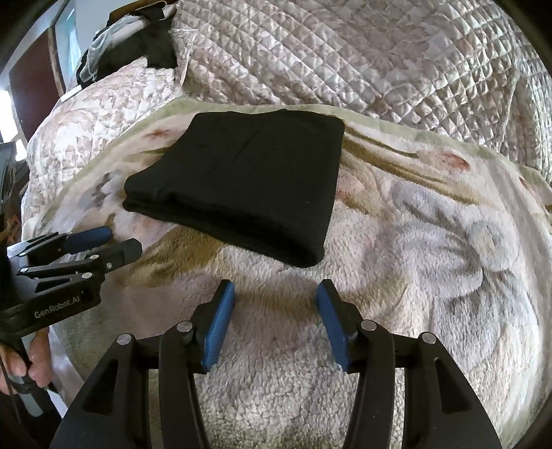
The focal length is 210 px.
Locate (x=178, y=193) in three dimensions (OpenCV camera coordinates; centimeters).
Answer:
(-7.0, -2.8, 14.2)

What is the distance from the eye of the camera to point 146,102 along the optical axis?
363 mm

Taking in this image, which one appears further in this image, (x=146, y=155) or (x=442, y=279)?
(x=146, y=155)

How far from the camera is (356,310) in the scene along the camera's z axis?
88 millimetres

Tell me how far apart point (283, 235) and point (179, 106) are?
468 mm

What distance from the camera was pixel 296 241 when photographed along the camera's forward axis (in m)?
0.117

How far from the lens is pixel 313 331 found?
0.335 feet

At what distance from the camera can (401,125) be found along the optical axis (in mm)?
300

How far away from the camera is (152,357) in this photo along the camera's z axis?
61 mm

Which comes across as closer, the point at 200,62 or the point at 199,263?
the point at 199,263

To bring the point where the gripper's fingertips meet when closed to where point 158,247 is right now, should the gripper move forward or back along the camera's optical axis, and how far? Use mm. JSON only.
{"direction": "forward", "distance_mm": 21}

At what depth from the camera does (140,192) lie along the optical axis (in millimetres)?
161

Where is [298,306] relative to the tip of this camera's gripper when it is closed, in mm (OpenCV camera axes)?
(13, 5, -16)

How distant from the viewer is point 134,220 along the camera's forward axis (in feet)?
0.592

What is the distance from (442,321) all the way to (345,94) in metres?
0.407

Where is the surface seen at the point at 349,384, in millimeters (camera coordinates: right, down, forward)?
(37, 74, 80)

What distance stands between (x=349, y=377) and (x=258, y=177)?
0.136 metres

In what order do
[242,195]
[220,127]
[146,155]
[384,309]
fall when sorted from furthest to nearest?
[146,155] → [220,127] → [242,195] → [384,309]

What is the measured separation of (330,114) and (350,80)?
0.120 metres

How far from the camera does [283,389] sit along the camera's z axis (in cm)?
8.3

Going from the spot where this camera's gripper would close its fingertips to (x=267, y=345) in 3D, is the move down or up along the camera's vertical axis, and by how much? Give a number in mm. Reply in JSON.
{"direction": "down", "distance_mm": 22}

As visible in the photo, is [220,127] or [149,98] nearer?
[220,127]

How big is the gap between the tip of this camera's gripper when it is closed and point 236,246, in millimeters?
40

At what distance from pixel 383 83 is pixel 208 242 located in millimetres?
408

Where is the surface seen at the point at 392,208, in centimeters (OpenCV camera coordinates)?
(10.0, -2.0, 16.0)

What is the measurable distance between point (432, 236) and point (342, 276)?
8.6cm

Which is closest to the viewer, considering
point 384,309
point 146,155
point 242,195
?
point 384,309
